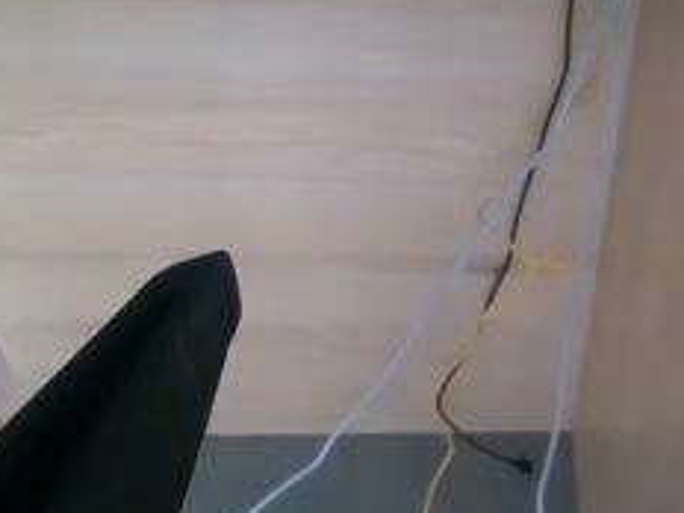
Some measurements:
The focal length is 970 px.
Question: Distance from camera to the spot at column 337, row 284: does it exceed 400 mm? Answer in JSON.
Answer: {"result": true}

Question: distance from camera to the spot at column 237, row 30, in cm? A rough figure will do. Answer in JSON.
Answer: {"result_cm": 91}

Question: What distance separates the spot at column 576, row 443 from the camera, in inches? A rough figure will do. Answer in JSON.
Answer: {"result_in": 45}

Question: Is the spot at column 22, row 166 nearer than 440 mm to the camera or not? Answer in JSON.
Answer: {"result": false}

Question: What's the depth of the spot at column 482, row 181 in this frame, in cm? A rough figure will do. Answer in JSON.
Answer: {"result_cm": 98}

